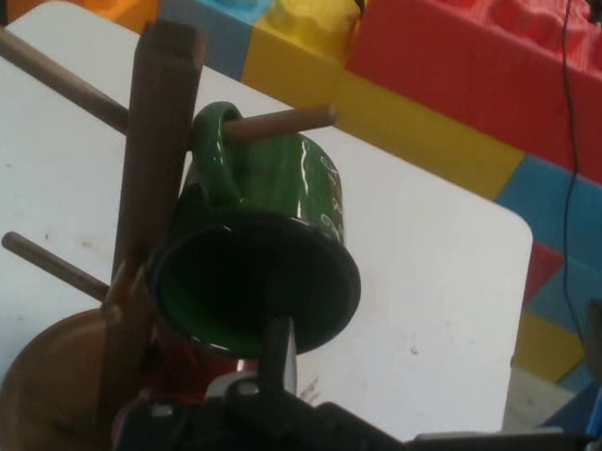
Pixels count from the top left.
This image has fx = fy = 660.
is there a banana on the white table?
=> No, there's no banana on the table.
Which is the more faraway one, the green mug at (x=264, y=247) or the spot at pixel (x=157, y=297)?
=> The green mug at (x=264, y=247).
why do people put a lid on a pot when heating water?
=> A lid keeps heat in, so the water boils faster.
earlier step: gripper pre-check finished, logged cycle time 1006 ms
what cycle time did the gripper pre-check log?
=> 1006 ms
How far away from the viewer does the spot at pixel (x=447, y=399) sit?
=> Roughly 21.1 inches.
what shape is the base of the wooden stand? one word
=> Round
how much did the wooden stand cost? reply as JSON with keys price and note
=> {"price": null, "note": "can't tell the cost from a photo"}
